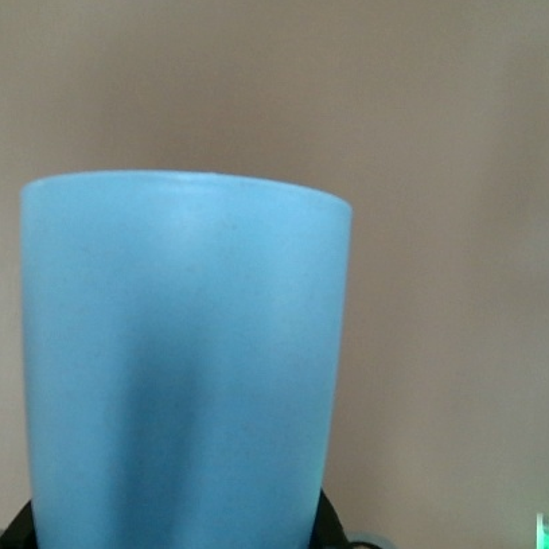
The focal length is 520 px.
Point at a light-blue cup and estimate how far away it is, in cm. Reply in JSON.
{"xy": [183, 292], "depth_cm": 8.4}
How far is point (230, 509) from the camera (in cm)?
9.6
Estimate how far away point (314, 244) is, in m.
0.09
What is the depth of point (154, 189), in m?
0.08
